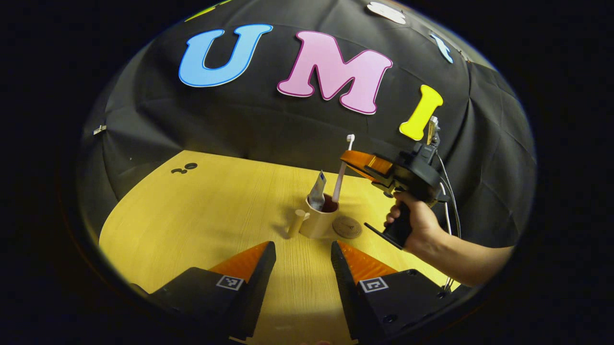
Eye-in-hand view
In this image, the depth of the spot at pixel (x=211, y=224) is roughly 0.299 m.
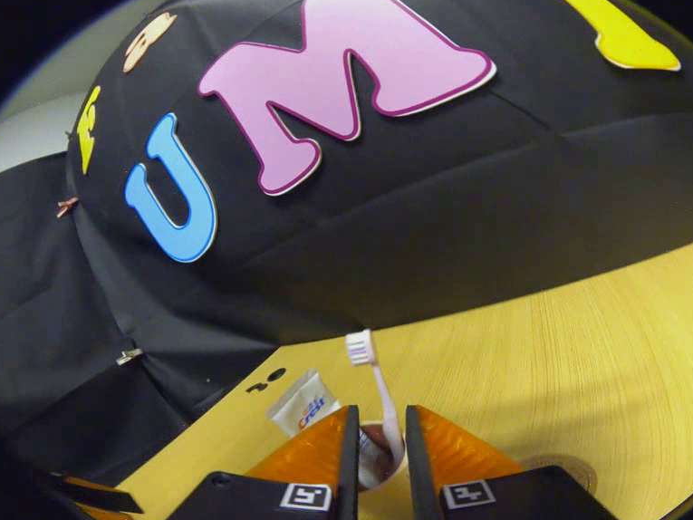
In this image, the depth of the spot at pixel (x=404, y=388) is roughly 0.327 m.
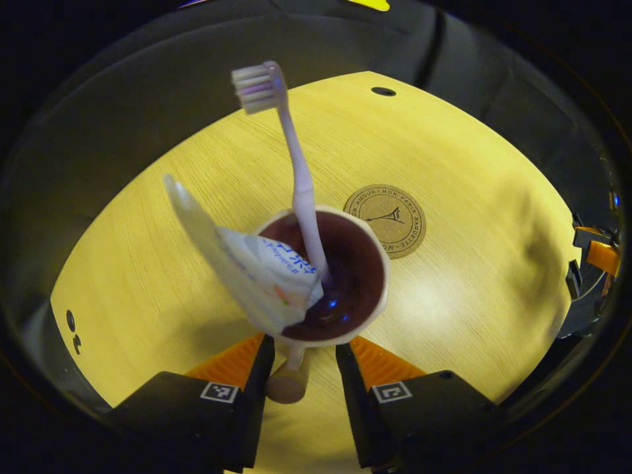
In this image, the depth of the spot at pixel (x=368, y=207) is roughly 0.224 m.
